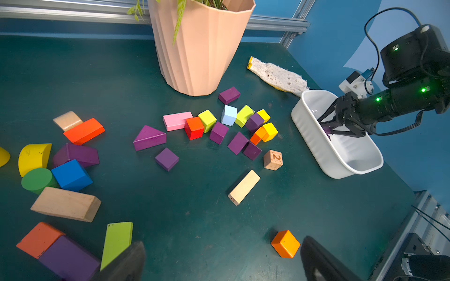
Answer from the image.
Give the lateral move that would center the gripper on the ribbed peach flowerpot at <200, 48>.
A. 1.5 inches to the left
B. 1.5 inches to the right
A
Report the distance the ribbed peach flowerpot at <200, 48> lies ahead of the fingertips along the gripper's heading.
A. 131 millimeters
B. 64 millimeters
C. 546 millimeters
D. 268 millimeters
D
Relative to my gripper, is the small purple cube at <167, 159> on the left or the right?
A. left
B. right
A
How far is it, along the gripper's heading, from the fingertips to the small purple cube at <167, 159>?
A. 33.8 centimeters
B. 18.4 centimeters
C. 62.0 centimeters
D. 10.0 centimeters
B
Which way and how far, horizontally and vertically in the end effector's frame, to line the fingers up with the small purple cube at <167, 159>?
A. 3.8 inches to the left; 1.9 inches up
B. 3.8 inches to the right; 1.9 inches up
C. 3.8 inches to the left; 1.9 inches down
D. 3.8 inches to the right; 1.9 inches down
C
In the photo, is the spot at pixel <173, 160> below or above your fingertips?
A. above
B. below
A
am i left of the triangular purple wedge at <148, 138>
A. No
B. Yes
A
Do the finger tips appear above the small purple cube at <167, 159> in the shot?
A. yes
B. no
B
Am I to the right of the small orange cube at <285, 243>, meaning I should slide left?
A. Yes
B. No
B
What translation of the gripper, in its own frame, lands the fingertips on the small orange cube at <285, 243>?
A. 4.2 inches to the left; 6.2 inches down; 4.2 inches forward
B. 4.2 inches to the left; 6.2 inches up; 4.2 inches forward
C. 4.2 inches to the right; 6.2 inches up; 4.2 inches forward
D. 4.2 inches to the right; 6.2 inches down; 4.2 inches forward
D
